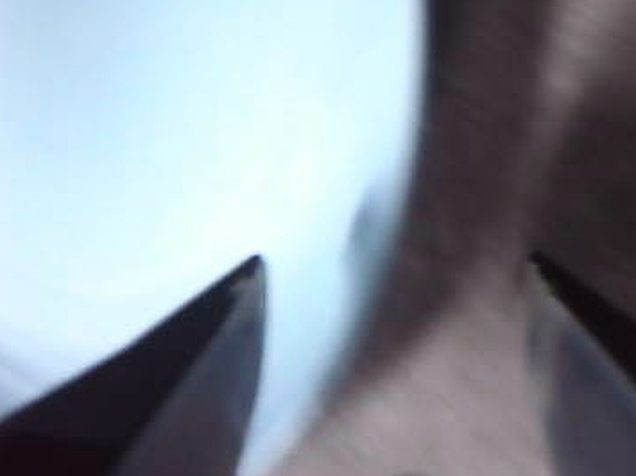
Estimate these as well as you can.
What's the straight-line gap from fingertip to the blue plate at <97, 17>? A rough figure will do. Say it as you would aloud.
=> nine centimetres
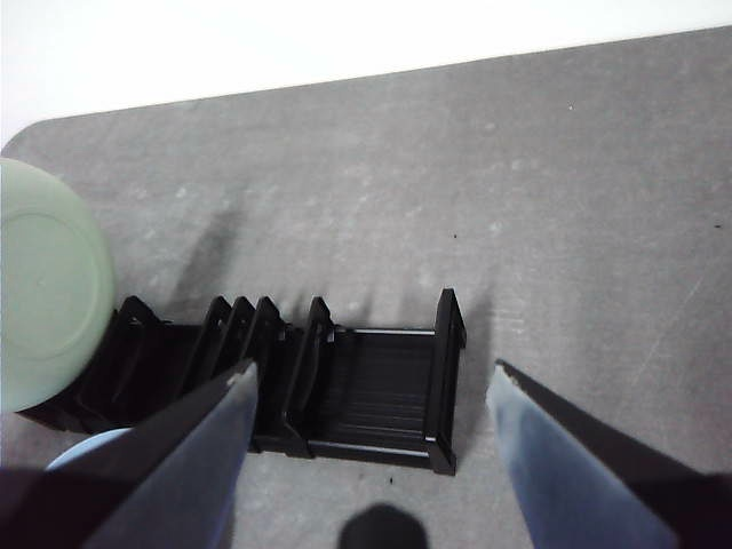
What's the straight-line gap from fingertip to the green plate at <47, 297>? A rough figure will do. Say it as you would aloud.
=> thirty-four centimetres
